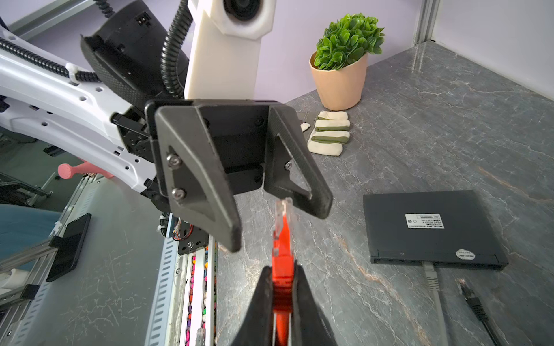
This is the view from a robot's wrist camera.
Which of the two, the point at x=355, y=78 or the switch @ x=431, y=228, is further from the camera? The point at x=355, y=78, by depth.
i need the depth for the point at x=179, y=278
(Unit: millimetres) Close to 399 mm.
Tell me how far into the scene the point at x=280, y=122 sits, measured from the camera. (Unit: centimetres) Maybe 13.5 cm.
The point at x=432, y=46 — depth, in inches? 22.2 in, roughly.
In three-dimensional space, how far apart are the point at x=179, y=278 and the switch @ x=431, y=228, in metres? Around 0.464 m.
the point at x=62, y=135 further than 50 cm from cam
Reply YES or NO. NO.
